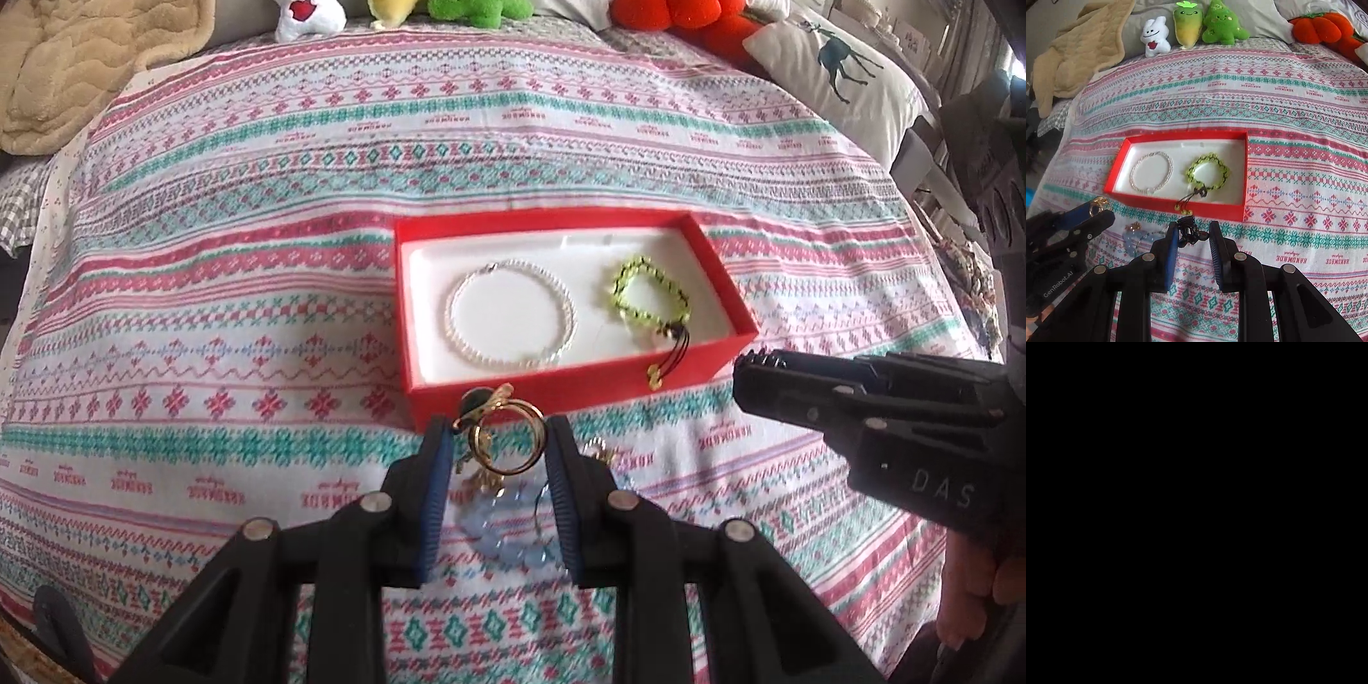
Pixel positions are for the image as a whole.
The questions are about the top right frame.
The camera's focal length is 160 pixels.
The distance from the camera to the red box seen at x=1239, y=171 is 18 cm.
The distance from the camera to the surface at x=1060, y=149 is 51 cm.
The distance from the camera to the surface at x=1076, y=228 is 11 cm.
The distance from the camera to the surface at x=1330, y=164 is 18 cm.
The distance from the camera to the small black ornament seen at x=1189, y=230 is 11 cm.
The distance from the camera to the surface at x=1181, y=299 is 15 cm.
